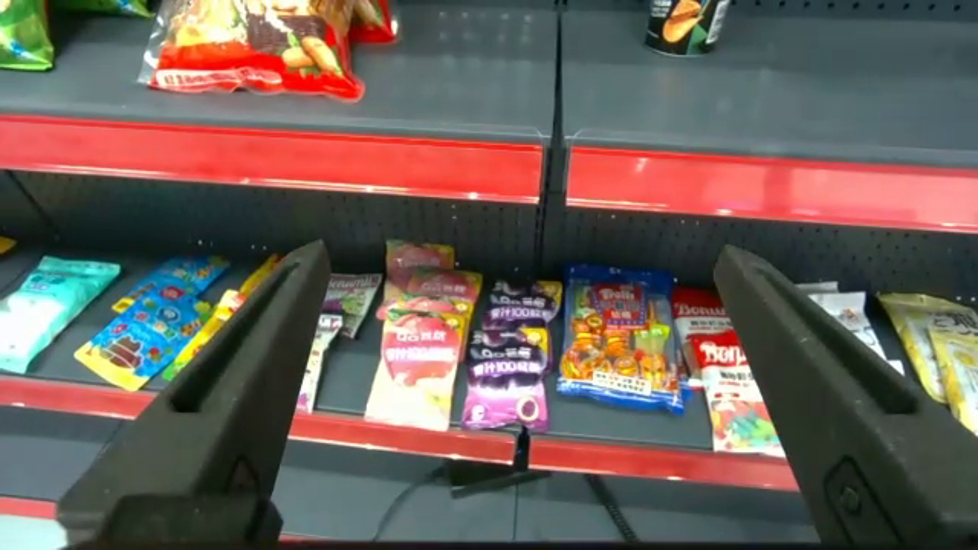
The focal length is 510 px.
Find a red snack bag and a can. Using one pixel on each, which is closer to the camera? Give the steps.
Red snack bag: pixel (266, 46), depth ≈ 39.2 cm
Can: pixel (688, 35), depth ≈ 44.3 cm
Depths: 39.2 < 44.3
Answer: red snack bag
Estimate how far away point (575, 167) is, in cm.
34.5
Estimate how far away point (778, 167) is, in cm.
33.2
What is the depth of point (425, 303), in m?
0.732
